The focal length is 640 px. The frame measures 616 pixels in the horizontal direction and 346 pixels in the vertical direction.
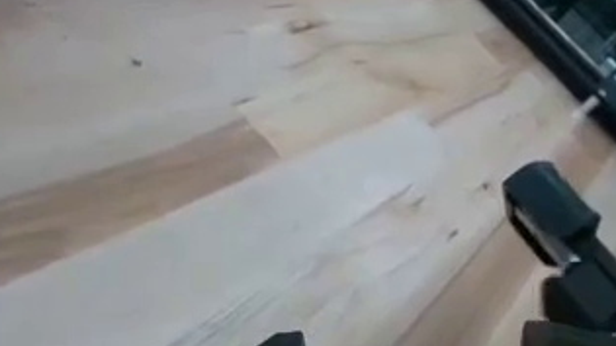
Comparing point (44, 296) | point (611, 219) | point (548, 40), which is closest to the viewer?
point (44, 296)

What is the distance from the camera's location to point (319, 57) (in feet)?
1.210

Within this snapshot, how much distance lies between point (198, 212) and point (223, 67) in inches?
3.81

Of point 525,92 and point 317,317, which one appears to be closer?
point 317,317

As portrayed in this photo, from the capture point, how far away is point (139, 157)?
247 millimetres

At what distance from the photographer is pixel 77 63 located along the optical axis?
26.5 cm

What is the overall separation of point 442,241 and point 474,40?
0.911 feet

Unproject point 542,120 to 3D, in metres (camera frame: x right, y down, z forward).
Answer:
(0.191, -0.043, 0.510)

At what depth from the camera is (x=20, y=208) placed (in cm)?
20.4

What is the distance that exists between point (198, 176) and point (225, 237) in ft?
0.096

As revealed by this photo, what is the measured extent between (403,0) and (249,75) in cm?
22.4

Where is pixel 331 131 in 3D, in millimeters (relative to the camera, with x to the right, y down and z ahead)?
(12, -20, 327)

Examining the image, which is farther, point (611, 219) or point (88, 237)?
point (611, 219)

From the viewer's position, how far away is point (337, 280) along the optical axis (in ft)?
0.849

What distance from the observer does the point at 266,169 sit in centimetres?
28.2

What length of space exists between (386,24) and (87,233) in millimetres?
300

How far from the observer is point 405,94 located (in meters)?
0.396

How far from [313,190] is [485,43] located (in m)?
0.329

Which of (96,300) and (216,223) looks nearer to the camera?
(96,300)

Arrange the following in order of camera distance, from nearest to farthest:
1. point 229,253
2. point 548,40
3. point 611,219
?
point 229,253, point 611,219, point 548,40

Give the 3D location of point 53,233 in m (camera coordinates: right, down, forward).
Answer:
(-0.080, 0.019, 0.204)

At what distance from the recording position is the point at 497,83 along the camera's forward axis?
506 millimetres

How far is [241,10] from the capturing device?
0.359 m
